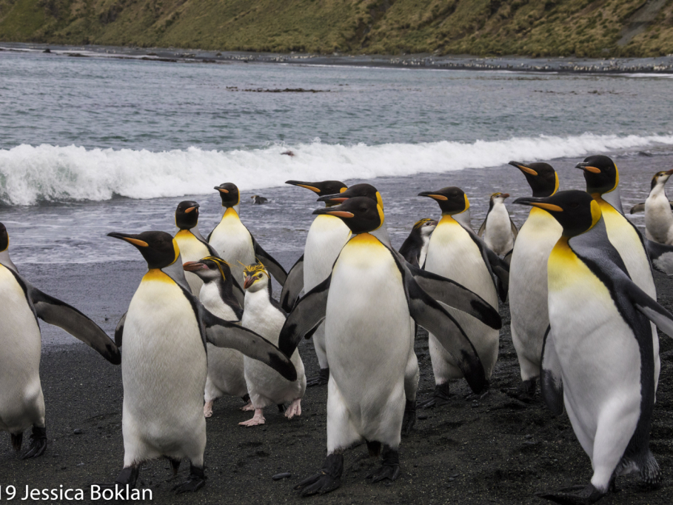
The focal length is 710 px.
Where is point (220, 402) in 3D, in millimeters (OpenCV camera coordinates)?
(-736, 949, 4482)

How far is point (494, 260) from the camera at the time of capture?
435 cm

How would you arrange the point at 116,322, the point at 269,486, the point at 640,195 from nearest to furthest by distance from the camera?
the point at 269,486, the point at 116,322, the point at 640,195

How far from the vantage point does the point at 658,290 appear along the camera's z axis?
19.1ft

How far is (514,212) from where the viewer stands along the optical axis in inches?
371

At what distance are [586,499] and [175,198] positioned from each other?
937 centimetres

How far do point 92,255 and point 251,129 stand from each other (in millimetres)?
13035

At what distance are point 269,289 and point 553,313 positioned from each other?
179cm

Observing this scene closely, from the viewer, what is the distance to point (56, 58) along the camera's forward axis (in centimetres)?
6415

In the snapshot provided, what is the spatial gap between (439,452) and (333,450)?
1.73 ft

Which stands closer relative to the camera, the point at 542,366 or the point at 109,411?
the point at 542,366

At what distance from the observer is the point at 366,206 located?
10.4 feet

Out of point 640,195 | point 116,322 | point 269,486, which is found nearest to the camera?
point 269,486

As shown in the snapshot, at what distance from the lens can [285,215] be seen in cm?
938

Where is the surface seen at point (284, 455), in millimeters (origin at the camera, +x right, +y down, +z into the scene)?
(-248, 972, 3389)

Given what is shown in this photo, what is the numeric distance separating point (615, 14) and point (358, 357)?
78.3m

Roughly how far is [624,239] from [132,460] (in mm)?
2530

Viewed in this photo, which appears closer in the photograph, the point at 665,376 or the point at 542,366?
the point at 542,366

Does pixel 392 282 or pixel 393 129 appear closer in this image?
pixel 392 282

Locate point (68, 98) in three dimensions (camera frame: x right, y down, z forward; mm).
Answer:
(-10139, -5840, 26739)

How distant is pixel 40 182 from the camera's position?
1079 centimetres

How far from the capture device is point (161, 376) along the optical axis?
3.12 meters

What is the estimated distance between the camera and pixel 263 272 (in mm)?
3899
